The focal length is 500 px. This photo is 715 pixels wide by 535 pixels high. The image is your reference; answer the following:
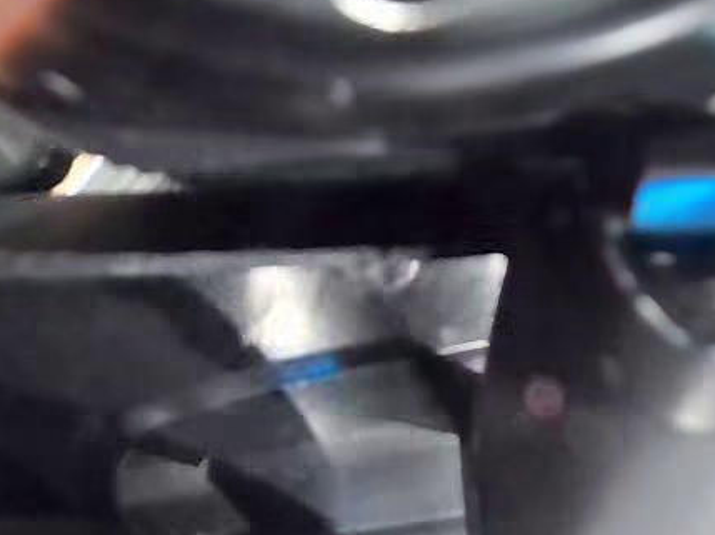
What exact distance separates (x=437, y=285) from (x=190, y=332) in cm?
3.9

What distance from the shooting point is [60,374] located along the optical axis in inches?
3.04

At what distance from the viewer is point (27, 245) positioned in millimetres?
71

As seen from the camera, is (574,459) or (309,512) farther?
(309,512)

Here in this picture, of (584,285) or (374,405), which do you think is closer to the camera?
(584,285)

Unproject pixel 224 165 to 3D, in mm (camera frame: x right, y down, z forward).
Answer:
(-18, -14, 71)

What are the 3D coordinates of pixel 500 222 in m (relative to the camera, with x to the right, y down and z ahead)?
(0.020, -0.006, 0.069)

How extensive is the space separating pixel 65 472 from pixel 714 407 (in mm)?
92

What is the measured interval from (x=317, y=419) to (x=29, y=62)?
66 mm

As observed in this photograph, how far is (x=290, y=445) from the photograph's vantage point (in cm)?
9.0

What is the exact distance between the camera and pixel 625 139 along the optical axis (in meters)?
0.055

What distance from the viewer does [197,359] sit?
8.0 cm

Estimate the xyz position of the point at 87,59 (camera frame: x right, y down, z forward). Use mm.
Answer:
(-33, -25, 66)

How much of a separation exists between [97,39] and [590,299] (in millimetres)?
65

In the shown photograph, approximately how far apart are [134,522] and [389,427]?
0.159 feet

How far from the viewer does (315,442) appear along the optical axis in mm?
90

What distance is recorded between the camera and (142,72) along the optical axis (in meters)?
0.065

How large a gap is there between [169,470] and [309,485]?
0.025 m

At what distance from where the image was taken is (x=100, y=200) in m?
0.078

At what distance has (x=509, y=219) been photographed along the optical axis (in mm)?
67

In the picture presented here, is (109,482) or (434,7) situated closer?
(434,7)
